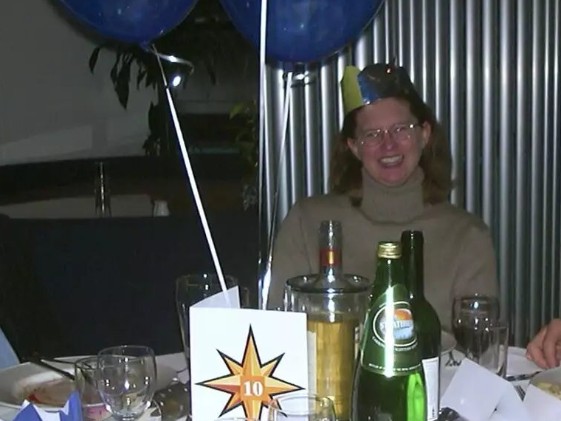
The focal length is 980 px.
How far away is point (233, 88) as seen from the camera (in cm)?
527

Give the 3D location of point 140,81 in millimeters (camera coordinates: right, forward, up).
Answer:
(-702, 5090, 648)

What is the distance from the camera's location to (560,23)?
4.18 metres

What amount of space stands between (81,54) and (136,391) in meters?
3.82

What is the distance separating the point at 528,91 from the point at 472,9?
1.45 feet

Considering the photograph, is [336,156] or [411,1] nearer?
[336,156]

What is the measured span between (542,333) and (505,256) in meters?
2.38

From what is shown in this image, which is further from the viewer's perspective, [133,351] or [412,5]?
[412,5]

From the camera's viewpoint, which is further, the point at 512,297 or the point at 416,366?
the point at 512,297

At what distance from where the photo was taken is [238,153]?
5.03 metres

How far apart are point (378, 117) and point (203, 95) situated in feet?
9.15

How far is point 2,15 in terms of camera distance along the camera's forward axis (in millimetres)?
4646

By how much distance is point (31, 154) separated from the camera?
4.78 meters

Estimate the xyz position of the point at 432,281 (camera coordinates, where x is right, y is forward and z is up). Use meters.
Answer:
(0.40, 2.54, -0.18)

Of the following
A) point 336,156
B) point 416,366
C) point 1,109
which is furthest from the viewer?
point 1,109

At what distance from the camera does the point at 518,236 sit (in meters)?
4.16

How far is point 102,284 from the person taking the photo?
2.91 meters

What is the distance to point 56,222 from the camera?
114 inches

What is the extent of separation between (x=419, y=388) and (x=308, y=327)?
18 centimetres

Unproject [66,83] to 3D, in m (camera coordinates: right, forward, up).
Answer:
(-1.04, 4.93, 0.61)

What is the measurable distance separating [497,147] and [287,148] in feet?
3.22

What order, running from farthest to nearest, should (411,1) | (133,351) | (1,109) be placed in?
1. (1,109)
2. (411,1)
3. (133,351)

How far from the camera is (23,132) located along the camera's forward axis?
4761 millimetres
